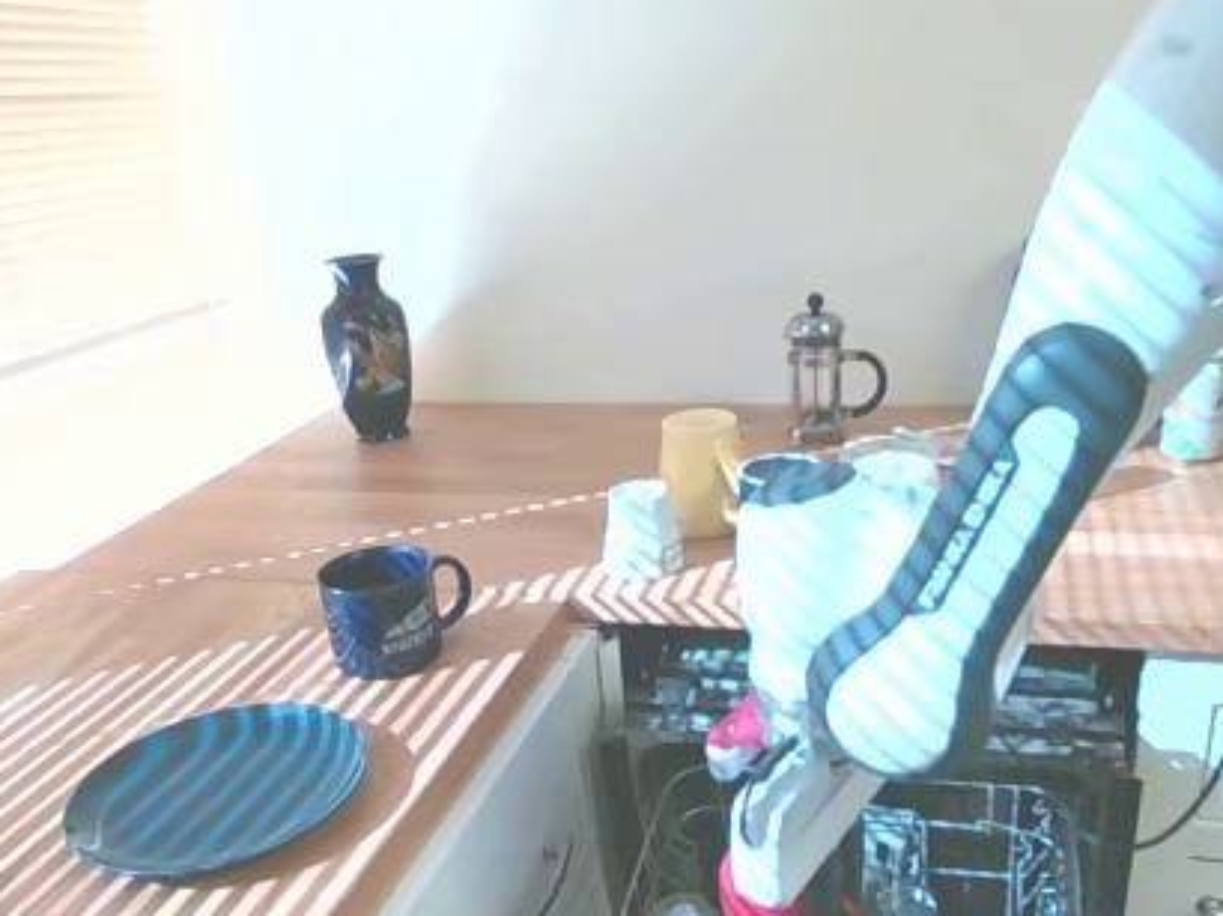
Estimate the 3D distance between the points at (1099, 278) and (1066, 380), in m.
0.05
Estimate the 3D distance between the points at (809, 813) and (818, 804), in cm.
1.1
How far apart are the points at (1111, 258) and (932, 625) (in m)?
0.19
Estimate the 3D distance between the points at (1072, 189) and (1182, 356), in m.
0.09
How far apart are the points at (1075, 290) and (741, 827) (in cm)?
36.2
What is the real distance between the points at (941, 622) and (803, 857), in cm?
23.3
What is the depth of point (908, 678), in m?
0.59
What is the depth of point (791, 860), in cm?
73.8
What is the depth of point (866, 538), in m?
0.69
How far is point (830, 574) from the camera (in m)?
0.69
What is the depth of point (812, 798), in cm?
75.4
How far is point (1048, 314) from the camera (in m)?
0.54
